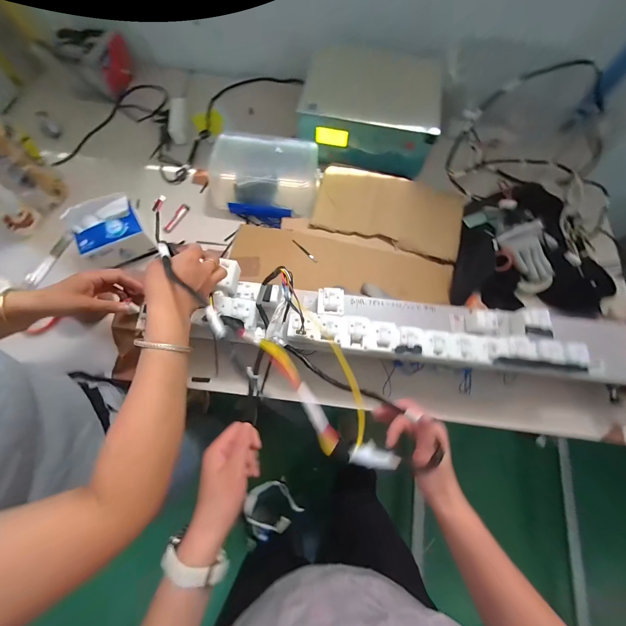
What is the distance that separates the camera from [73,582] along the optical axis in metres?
0.249

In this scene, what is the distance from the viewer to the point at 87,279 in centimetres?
42.0

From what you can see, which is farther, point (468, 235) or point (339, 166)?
point (339, 166)

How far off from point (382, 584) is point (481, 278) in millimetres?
581

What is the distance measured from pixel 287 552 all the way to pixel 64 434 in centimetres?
49.5

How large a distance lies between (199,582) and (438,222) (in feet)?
2.396

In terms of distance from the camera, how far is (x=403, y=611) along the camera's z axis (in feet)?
0.893

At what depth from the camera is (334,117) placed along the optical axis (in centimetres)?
61.5

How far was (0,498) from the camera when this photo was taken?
262 mm

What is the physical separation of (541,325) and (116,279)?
71.2 cm

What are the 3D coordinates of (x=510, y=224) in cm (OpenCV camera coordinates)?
(45.6, -20.4, 63.4)

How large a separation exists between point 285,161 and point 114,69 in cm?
57.7

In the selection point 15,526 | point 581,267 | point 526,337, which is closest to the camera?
point 15,526

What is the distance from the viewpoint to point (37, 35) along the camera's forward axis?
2.215 feet

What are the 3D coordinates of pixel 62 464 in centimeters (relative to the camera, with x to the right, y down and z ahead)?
(-31.4, 19.0, 34.5)

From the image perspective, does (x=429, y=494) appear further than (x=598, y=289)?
No

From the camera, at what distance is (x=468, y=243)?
0.629 m

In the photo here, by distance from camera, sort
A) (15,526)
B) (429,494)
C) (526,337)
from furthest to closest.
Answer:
(526,337), (429,494), (15,526)

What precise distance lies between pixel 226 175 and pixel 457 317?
1.921 ft

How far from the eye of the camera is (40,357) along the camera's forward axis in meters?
0.556

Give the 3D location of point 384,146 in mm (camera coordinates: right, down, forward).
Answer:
(169, -393, 650)

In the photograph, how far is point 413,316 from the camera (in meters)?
0.516

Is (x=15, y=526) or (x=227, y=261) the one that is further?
(x=227, y=261)
